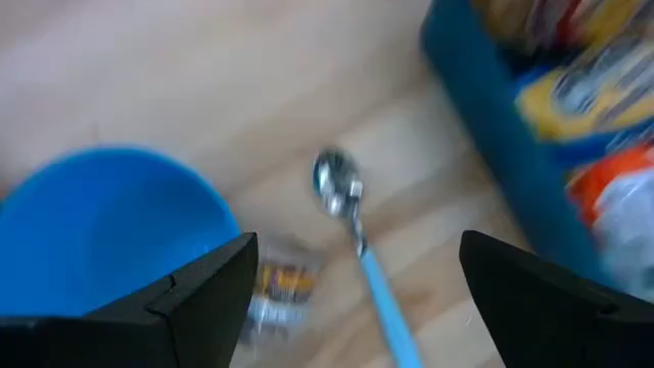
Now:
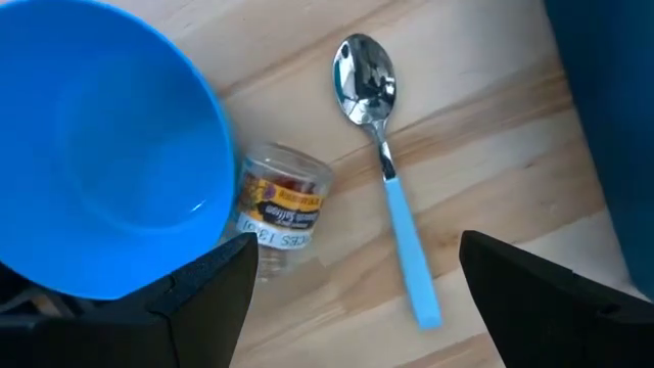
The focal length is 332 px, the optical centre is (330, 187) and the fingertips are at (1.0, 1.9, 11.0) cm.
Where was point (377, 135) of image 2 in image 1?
[350, 219]
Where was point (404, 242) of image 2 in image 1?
[383, 306]
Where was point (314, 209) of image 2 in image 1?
[308, 285]
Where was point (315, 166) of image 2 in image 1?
[305, 249]
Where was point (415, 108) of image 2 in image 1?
[377, 194]
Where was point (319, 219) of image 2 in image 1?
[312, 294]
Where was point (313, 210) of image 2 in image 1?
[307, 286]
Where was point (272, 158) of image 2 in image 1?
[272, 245]
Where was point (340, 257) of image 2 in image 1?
[330, 324]
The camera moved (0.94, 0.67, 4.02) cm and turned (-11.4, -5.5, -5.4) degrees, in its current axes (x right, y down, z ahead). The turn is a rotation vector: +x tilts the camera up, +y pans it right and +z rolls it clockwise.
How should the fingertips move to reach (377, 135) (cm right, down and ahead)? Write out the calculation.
In image 1: (350, 219)
Lens distortion: small
Without the rotation = (350, 219) rotated by (11.4, 5.5, 5.4) degrees = (382, 156)
Parallax in y = 156 - 135 = 21 px
Pixels from centre = 156 - 187 = -31 px
Depth = (focal length × move down - pixels from centre × move ahead) / parallax = (332 × 0.67 - (-31) × 4.02) / 21 = (222.44 - (-124.62)) / 21 = 347.06 / 21 = 16.5 cm
Right of the camera = (x - centre x) × depth / focal length = (377 - 330) × 16.5 / 332 = 2.3 cm
Down from the camera = (y - centre y) × depth / focal length = (135 - 187) × 16.5 / 332 = -2.6 cm
Offset = (right, down, depth) - fingertips = (2.3, -2.6, 16.5) - (1.0, 1.9, 11.0) = (1.3, -4.5, 5.5) cm
Between the fingers? no
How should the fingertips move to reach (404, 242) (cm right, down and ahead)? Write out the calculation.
In image 1: (383, 306)
Lens distortion: small
Without the rotation = (383, 306) rotated by (11.4, 5.5, 5.4) degrees = (405, 243)
Parallax in x = 405 - 404 = 1 px, too small to triangulate
Estimated depth ≈ 17.4 cm
Right of the camera = (x - centre x) × depth / focal length = (404 - 330) × 17.4 / 332 = 3.9 cm
Down from the camera = (y - centre y) × depth / focal length = (242 - 187) × 17.4 / 332 = 2.9 cm
Offset = (right, down, depth) - fingertips = (3.9, 2.9, 17.4) - (1.0, 1.9, 11.0) = (2.9, 1.0, 6.4) cm
Between the fingers? no
